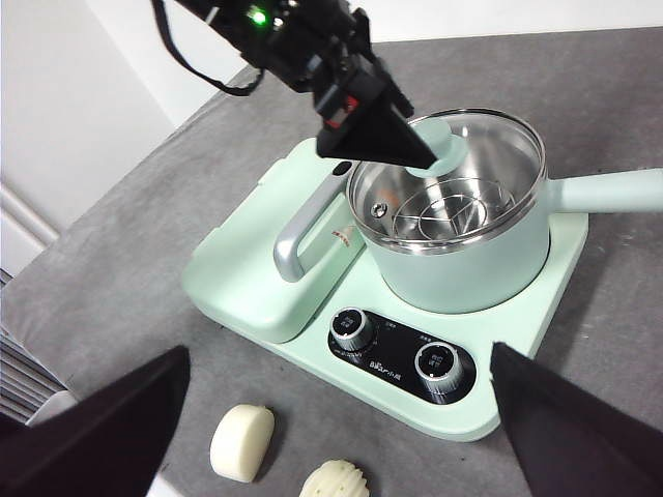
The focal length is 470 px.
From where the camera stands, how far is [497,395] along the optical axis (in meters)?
0.116

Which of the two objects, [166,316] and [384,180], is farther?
[166,316]

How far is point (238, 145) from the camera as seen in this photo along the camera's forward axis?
832mm

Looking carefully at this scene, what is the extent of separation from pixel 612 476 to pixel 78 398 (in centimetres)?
62.0

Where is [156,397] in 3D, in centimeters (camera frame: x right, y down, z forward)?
(-4.0, 3.3, 10.3)

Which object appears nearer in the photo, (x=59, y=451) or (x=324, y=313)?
(x=59, y=451)

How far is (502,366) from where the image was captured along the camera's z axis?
0.112 m

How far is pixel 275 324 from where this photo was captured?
1.370 feet

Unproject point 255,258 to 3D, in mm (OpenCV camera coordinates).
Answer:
(-85, 11, 471)

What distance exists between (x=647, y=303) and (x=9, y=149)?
5.005ft

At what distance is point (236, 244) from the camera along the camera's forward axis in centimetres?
49.7

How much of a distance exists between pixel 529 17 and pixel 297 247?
0.558m

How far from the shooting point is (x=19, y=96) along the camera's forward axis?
4.233ft

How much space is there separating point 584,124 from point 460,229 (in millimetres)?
294

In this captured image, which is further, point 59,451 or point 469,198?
point 469,198

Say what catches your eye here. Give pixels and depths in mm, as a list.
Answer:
- buns [242,442]: 401 mm

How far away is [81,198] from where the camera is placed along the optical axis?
148.9 centimetres

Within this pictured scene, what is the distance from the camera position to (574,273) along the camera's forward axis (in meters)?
0.433
